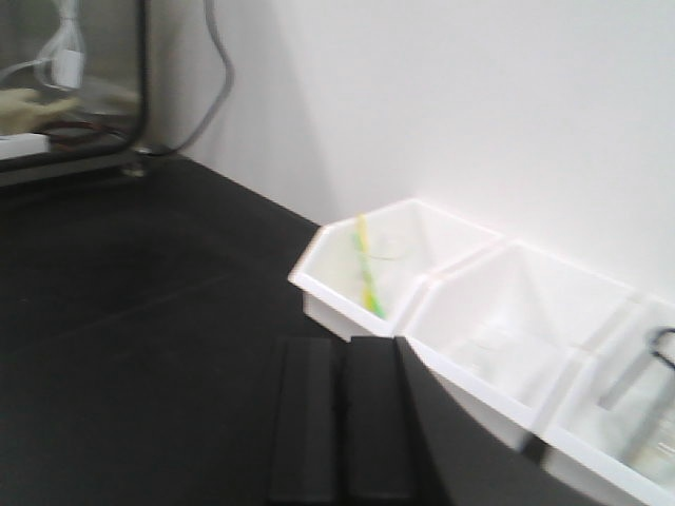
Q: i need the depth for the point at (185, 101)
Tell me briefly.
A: From the lens, the point at (185, 101) is about 108.9cm away.
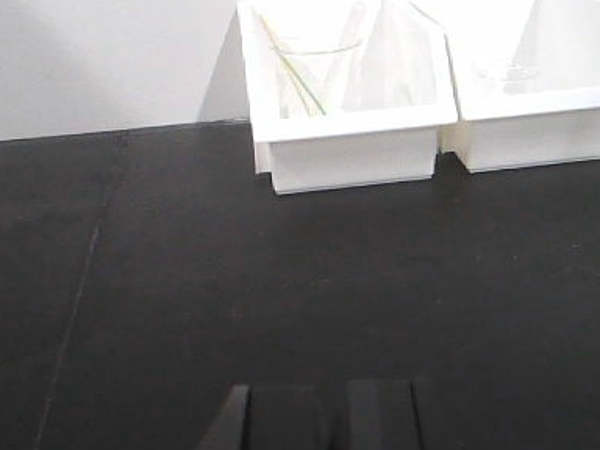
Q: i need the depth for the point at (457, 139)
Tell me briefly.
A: From the lens, the point at (457, 139) is about 63.7cm away.
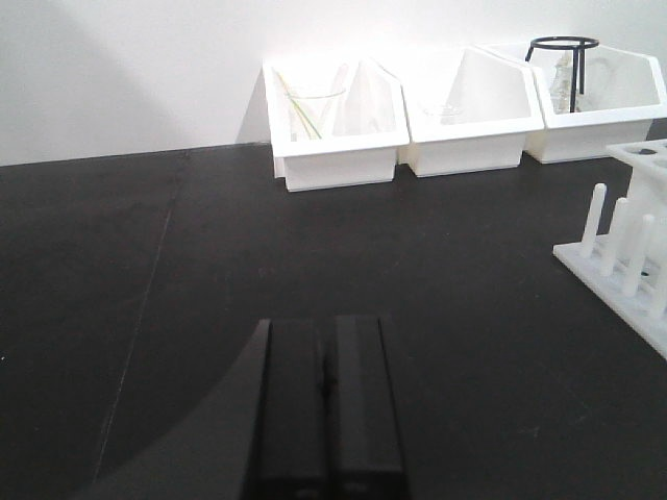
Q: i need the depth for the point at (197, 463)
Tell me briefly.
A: From the lens, the point at (197, 463) is about 7.0cm away.
